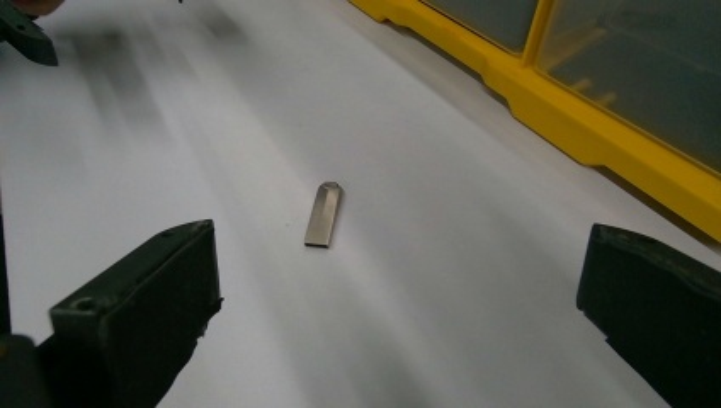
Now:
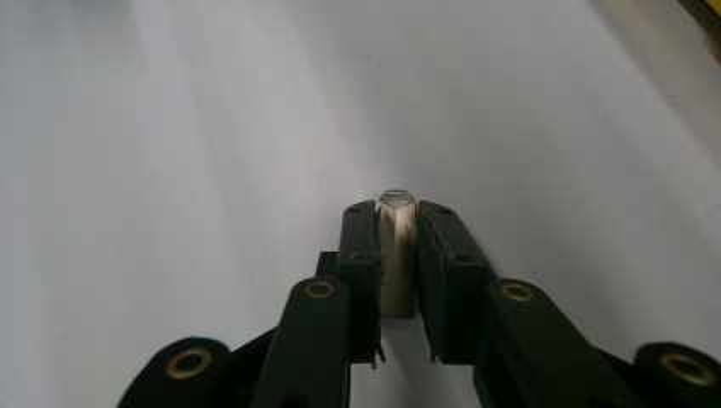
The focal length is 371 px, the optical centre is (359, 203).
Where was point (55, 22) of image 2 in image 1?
[110, 140]
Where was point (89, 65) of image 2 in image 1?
[133, 158]
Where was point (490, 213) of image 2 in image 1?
[380, 185]
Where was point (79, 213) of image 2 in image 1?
[135, 233]
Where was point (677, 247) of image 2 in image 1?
[482, 181]
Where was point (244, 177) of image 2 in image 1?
[236, 196]
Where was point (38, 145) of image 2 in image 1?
[105, 204]
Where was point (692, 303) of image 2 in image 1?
[494, 205]
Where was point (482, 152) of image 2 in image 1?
[371, 157]
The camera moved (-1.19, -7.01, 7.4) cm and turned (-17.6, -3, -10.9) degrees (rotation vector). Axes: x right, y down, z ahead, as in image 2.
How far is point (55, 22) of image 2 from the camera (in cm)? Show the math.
Same point in image 1: (110, 140)
Lens distortion: small
With the camera's turn undone = (110, 140) rotated by (17.6, 3, 10.9) degrees = (137, -34)
Disparity in x = 137 - 55 = 82 px
Pixels from centre = 137 - 359 = -222 px
Depth = (focal length * move right - pixels from centre * move ahead) / disparity = (371 * (-1.19) - (-222) * 7.4) / 82 = (-441.49 - (-1642.8)) / 82 = 1201.31 / 82 = 14.7 cm
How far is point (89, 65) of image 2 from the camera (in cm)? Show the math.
Same point in image 1: (133, 158)
Lens distortion: small
With the camera's turn undone = (133, 158) rotated by (17.6, 3, 10.9) degrees = (161, -8)
Disparity in y = -8 - 65 = -73 px
Pixels from centre = -8 - 203 = -211 px
Depth = (focal length * move down - pixels from centre * move ahead) / disparity = (371 * (-7.01) - (-211) * 7.4) / (-73) = (-2600.71 - (-1561.4)) / (-73) = -1039.31 / (-73) = 14.2 cm
